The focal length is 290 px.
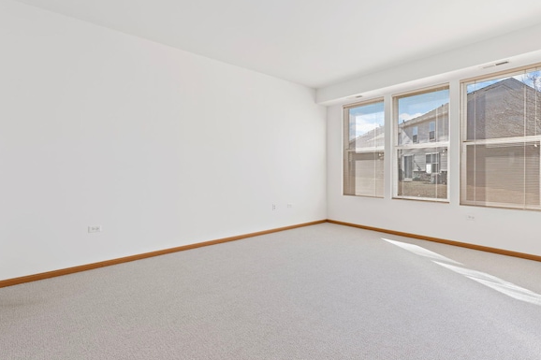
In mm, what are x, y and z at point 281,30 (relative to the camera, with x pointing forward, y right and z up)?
(3422, 132, 1813)

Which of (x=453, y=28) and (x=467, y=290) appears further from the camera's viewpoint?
(x=453, y=28)

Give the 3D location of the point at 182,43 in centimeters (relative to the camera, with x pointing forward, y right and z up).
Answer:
(382, -118, 184)

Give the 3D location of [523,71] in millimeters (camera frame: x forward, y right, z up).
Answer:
(3745, 3366, 1445)

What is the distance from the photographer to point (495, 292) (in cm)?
266

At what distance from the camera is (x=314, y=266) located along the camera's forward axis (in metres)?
3.43

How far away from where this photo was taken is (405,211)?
196 inches

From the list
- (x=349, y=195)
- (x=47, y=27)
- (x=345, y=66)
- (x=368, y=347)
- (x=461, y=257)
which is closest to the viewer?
(x=368, y=347)

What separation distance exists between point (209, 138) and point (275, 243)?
1.92 metres

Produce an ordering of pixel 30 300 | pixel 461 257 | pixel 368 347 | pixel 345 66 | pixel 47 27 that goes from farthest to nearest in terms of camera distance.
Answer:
1. pixel 345 66
2. pixel 461 257
3. pixel 47 27
4. pixel 30 300
5. pixel 368 347

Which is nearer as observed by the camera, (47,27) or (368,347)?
(368,347)

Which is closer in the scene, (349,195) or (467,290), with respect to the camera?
(467,290)

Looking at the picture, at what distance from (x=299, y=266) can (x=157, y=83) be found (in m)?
3.01

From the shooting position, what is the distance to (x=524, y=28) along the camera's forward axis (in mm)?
3375

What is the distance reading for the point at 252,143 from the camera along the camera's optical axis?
4914 mm

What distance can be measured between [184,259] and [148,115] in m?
1.94

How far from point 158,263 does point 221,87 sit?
2725 mm

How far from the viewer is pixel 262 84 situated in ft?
16.6

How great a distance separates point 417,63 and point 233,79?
2.91 m

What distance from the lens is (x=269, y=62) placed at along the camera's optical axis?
14.7 feet

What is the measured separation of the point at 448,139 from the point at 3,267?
5.88m

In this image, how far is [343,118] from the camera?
6.01m

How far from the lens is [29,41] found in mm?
2955
